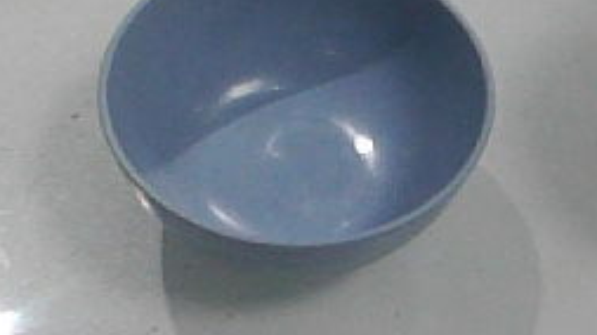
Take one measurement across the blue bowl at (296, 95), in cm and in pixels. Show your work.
Physical size ≈ 13.3 cm
Edge pixels: (100, 104), (491, 104)
Size in the image = 491 - 100 = 391 px
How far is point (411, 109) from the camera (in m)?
0.435
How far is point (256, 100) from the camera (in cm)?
45.5
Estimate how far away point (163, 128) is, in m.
0.431
